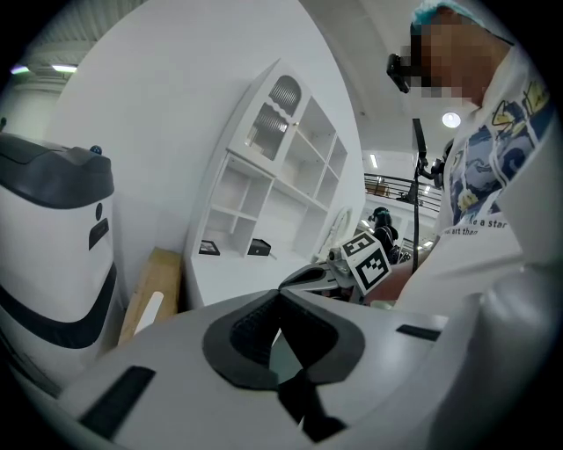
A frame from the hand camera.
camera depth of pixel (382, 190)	4.2 m
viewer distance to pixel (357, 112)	3.4 m
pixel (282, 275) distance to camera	0.7 m
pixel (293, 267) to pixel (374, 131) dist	5.5 m
